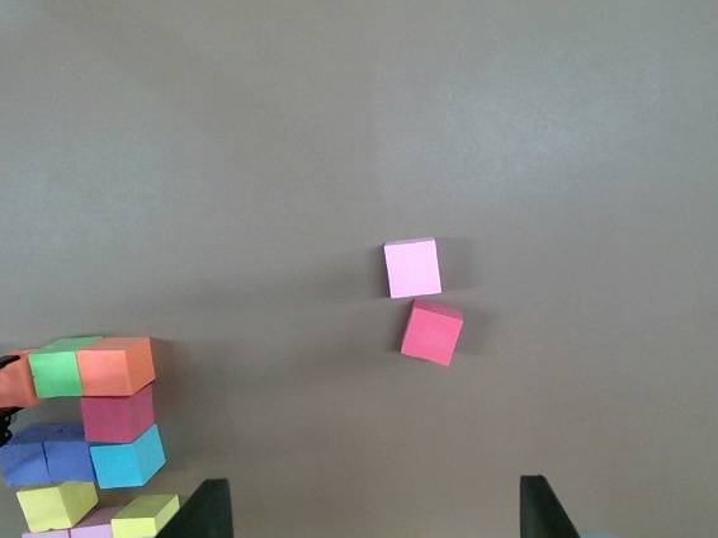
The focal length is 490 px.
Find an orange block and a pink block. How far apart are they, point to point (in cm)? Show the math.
Orange block: at (117, 367), depth ≈ 60.3 cm
Pink block: at (435, 324), depth ≈ 58.0 cm
Difference across the image ≈ 39.6 cm
Depth difference = 60.3 - 58.0 = 2.3 cm
Straight-line distance = √(difference across the image² + depth difference²) = √(39.6² + 2.3²) = 39.7 cm
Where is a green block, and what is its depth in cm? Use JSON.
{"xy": [55, 367], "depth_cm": 60.6}
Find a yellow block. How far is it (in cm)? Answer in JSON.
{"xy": [52, 506], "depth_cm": 64.8}
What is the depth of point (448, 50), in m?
0.566
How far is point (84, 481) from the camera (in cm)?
68.1
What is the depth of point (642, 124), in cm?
57.6
